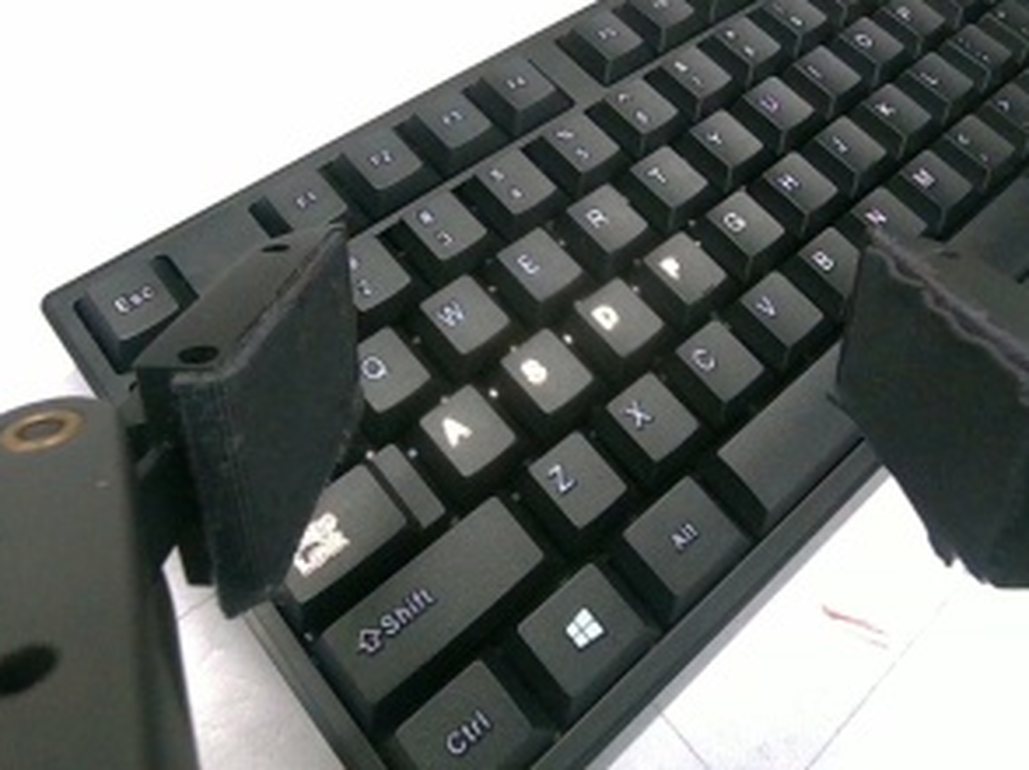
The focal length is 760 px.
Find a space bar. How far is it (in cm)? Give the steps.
Position in the image: (778, 456)
Endpoints: (767, 410), (824, 472)
Apparent span = √((824 − 767)² + (472 − 410)²) = 84 px
Physical span ≈ 1.5 cm
Distance from the camera = focal length × physical span / apparent span = 760 × 1.5 / 84 = 13.6 cm
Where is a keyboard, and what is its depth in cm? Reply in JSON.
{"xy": [607, 204], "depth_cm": 16.2}
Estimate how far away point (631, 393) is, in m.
0.143
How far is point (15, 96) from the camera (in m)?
0.188
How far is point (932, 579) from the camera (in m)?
0.151
